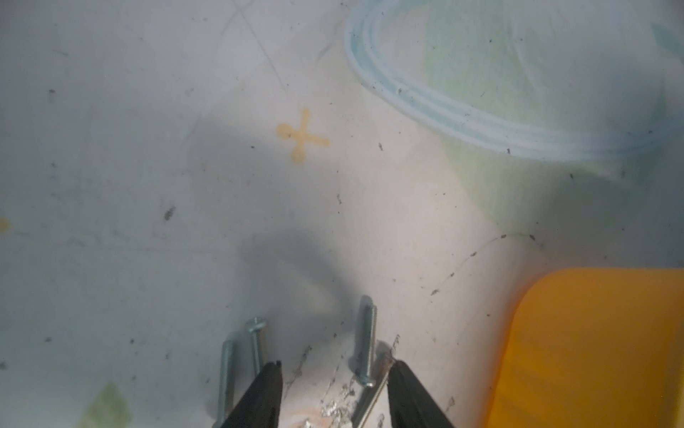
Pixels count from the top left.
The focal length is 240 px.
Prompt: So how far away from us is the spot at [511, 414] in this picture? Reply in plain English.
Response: Somewhere near 11.5 centimeters.

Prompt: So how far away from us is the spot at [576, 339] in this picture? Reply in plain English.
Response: Somewhere near 9.7 centimeters.

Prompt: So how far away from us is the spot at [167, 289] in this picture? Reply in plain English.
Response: Somewhere near 9.6 centimeters.

